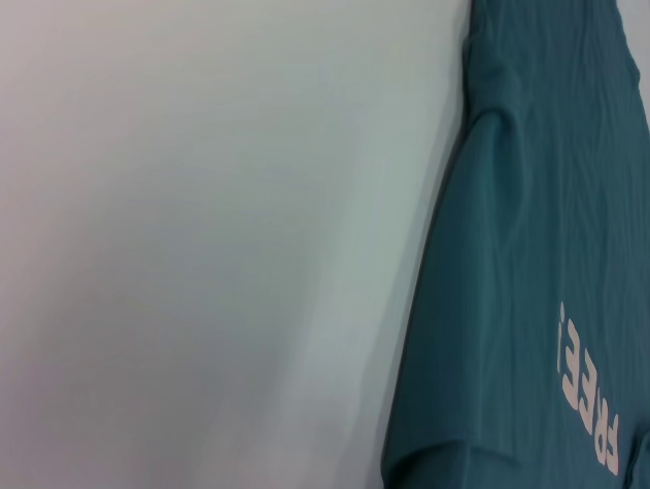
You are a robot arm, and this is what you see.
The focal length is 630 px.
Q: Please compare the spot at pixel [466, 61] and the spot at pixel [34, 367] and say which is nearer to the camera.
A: The spot at pixel [34, 367]
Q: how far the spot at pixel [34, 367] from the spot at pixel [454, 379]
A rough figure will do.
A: 15 cm
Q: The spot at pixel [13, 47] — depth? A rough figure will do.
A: 12 cm
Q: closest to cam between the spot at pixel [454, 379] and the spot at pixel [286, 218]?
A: The spot at pixel [286, 218]
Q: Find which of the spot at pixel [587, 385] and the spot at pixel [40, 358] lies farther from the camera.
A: The spot at pixel [587, 385]
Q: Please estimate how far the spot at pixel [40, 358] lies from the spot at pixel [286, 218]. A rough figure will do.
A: 8 cm
